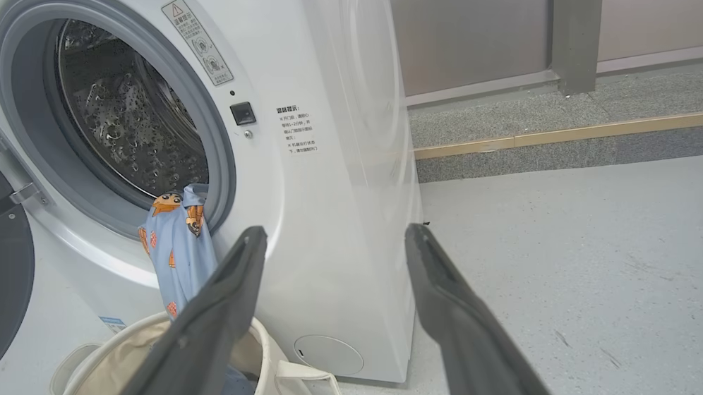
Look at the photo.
Between the yellow strip at (593,130) and the point at (154,150), what's the distance?
Straight line: 1.010m.
Find a wall post. Give the pixel, then the depth in m.
(574,3), 0.931m
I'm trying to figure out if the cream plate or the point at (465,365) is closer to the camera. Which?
There isn't a cream plate in this view.
